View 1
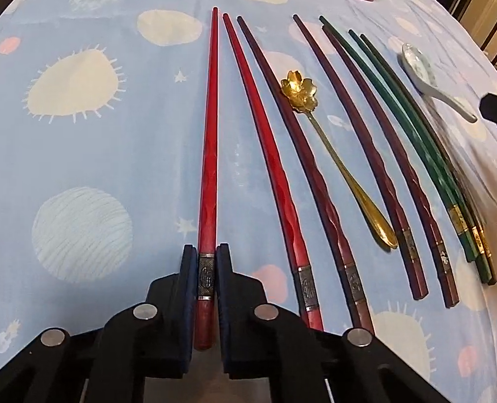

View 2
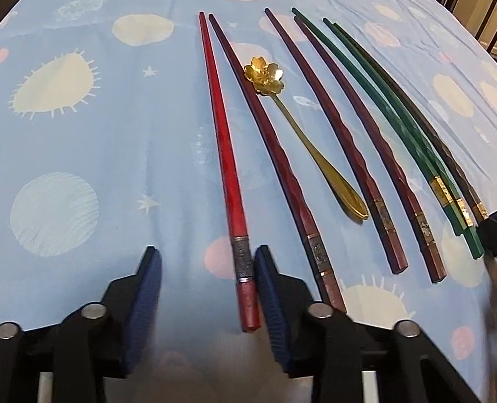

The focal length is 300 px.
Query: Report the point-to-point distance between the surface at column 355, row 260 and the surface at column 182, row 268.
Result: About 0.079 meters.
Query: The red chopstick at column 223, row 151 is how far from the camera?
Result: About 0.153 meters.
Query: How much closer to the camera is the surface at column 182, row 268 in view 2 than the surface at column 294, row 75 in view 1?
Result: 0.052 meters.
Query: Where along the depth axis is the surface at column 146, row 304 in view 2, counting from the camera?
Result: About 0.094 meters.
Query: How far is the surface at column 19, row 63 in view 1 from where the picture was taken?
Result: About 0.150 meters.
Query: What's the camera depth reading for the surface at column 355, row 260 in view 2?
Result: About 0.137 meters.
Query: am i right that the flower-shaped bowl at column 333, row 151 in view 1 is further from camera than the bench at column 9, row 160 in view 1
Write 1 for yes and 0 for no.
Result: 1
